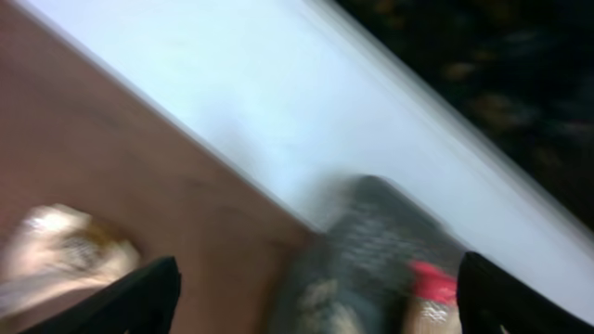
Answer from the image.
How far does the camera sit from pixel (101,57)? Measure in cm. -> 62.3 centimeters
How far does the camera sit from pixel (238,158)? Measure in cm. -> 65.0 centimeters
How far does the camera sit from pixel (228,251)? Measure in cm. -> 55.8 centimeters
How far does the camera sit from pixel (203,70)? Measure in cm. -> 55.5 centimeters
How far does the camera sit from pixel (242,88)? Measure in cm. -> 54.8 centimeters
How far does the camera sit from pixel (406,293)? Measure in cm. -> 55.9 centimeters
how far away is pixel (426,59) from the camera in this shot
Measure in cm. -> 47.3 centimeters
How far are pixel (228,251) and pixel (242,88) from each other? Measure in cm. -> 30.1 centimeters
